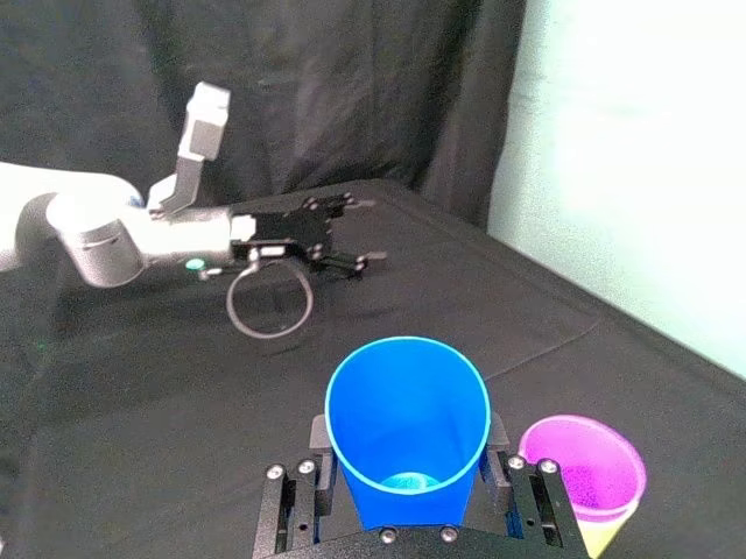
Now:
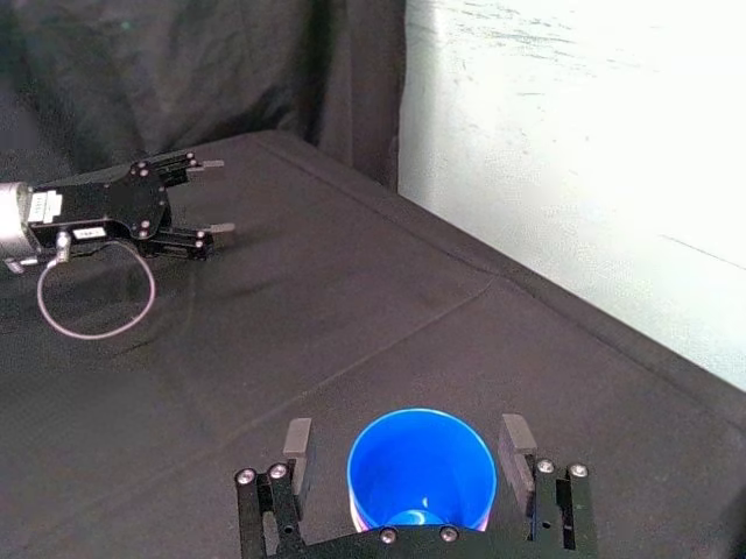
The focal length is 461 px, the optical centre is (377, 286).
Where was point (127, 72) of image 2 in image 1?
[272, 125]
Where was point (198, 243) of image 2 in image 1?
[358, 267]
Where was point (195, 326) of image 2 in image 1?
[334, 338]
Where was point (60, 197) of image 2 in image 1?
[253, 221]
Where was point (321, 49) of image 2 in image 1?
[432, 112]
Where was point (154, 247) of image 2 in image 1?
[320, 267]
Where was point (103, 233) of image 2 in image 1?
[281, 252]
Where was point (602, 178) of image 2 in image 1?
[695, 240]
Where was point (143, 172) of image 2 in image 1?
[313, 206]
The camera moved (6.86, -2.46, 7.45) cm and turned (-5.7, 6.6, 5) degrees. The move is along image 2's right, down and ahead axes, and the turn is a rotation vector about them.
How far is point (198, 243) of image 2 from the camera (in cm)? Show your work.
Match in image 1: (358, 267)
Lens distortion: small
Corrected for the turn = (358, 267) rotated by (5.7, -6.6, -5) degrees = (300, 224)
Shift in x = 300 - 198 = 102 px
Pixels from centre = 300 - 377 = -77 px
Depth = (focal length * move right - pixels from centre * move ahead) / shift = (461 * 6.86 - (-77) * 7.45) / 102 = (3162.46 - (-573.65)) / 102 = 3736.11 / 102 = 36.6 cm
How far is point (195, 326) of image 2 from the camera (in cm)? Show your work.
Match in image 1: (334, 338)
Lens distortion: small
Corrected for the turn = (334, 338) rotated by (5.7, -6.6, -5) degrees = (283, 298)
Shift in x = 283 - 195 = 88 px
Pixels from centre = 283 - 377 = -94 px
Depth = (focal length * move right - pixels from centre * move ahead) / shift = (461 * 6.86 - (-94) * 7.45) / 88 = (3162.46 - (-700.3)) / 88 = 3862.76 / 88 = 43.9 cm
